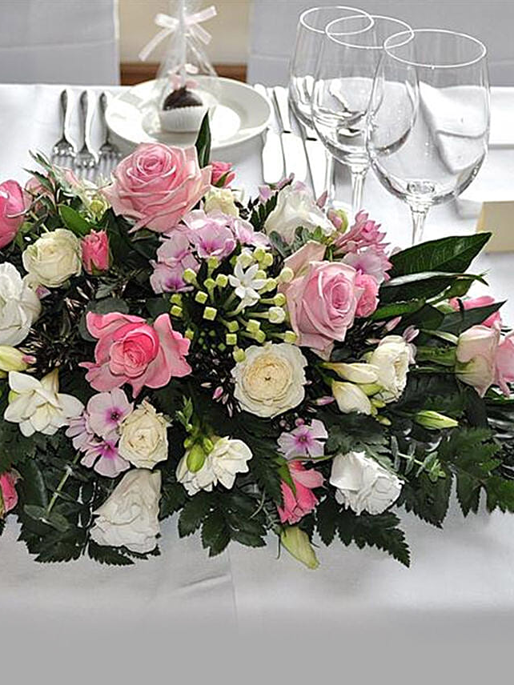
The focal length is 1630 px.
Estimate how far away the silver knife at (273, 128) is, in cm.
159.9
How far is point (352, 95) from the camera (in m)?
1.370
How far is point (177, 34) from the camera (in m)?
1.788
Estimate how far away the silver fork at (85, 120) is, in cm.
162.3
